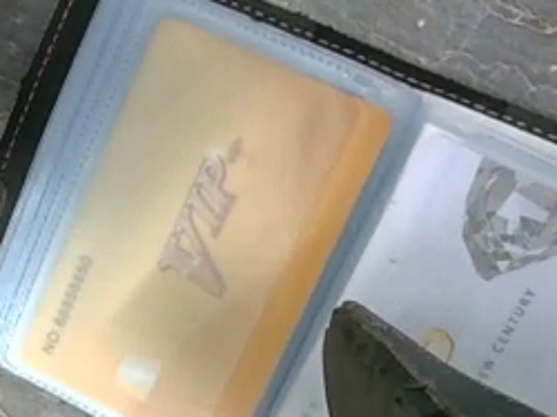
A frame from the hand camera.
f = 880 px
Suppose the robot is aiming for the orange card @ (206,241) but is positioned above the pale card @ (540,270) by mistake. To fix this, should it move left or right?
left
The pale card @ (540,270) gets reached by a sideways scan starting at the image centre if the scan goes which way, left or right?
right
